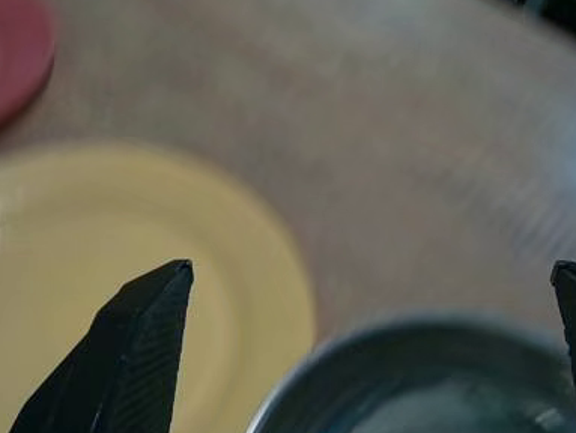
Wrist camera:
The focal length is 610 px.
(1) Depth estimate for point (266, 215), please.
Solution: 35.0 cm
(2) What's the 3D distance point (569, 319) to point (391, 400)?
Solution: 16.0 cm
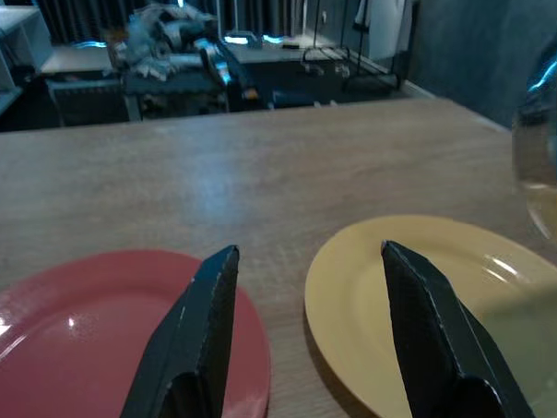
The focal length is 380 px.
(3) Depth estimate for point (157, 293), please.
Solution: 26.6 cm
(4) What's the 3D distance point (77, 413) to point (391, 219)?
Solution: 27.9 cm
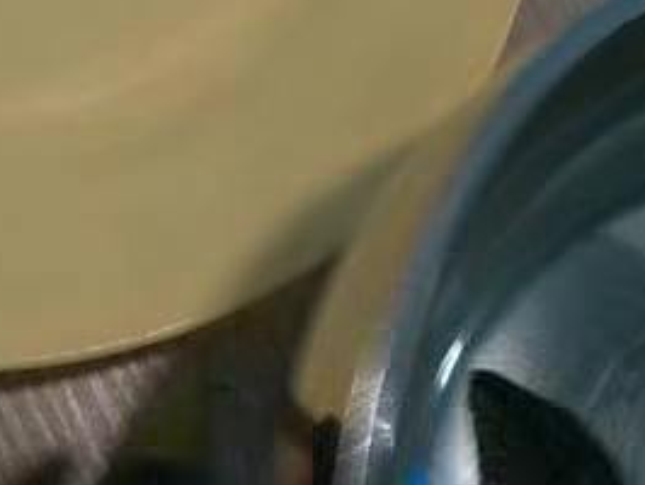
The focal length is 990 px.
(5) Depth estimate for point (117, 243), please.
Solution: 12.9 cm
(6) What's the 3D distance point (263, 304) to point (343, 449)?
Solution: 4.4 cm
